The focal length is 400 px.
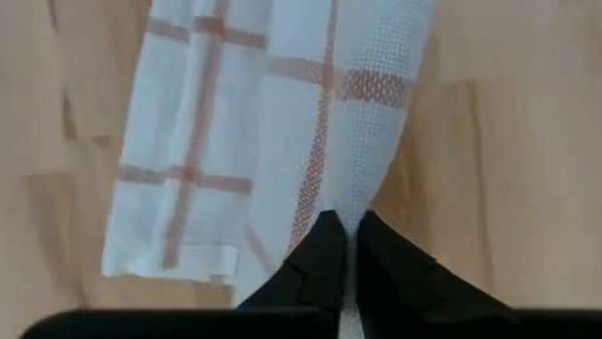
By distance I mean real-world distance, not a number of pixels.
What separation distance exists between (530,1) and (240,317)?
8.03 inches

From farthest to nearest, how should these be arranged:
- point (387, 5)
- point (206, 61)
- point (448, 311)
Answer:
point (206, 61)
point (387, 5)
point (448, 311)

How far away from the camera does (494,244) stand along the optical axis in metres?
0.200

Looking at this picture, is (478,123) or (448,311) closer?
(448,311)

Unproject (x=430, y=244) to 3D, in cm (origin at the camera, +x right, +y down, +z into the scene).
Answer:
(6.4, 3.7, 19.8)

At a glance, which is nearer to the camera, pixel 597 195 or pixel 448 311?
pixel 448 311

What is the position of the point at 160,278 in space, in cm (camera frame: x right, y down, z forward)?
(-6.8, 5.3, 19.7)

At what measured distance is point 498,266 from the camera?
0.663ft

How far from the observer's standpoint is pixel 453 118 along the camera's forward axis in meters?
0.188

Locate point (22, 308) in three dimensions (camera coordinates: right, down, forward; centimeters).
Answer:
(-13.5, 6.8, 19.9)

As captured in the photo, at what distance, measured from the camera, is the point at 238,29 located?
172mm

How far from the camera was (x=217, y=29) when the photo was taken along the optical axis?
17.1 cm

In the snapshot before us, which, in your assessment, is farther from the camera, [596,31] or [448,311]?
[596,31]

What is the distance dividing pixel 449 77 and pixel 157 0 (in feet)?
0.442

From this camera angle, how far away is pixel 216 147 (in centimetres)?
17.7

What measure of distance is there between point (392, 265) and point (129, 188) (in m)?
0.143

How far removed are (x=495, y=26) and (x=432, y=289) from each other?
0.529 ft

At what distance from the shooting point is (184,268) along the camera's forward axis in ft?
0.607

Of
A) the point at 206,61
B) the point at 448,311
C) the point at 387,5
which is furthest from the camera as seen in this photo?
the point at 206,61

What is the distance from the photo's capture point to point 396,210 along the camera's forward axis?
19.5 cm

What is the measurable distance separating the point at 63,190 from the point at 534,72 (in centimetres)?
22.8

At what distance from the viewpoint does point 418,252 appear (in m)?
0.079

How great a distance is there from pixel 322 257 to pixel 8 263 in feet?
0.619
